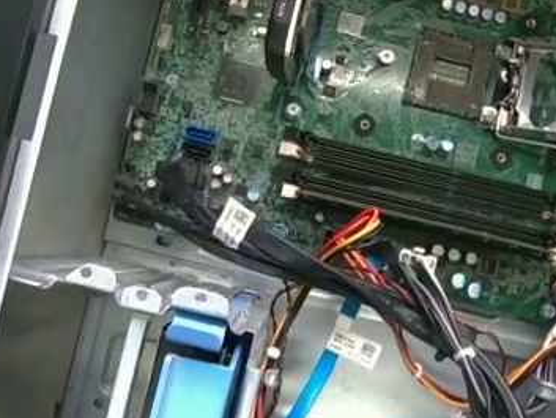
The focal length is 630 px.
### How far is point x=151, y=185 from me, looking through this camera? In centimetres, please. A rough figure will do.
~32 centimetres

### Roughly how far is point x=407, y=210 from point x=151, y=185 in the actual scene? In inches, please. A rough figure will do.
~5 inches

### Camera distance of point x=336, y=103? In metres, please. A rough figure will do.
~0.34 metres

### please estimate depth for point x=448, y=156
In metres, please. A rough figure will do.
~0.33 metres

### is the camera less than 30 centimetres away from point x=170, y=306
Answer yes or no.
yes

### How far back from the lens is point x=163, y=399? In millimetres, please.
~190 millimetres

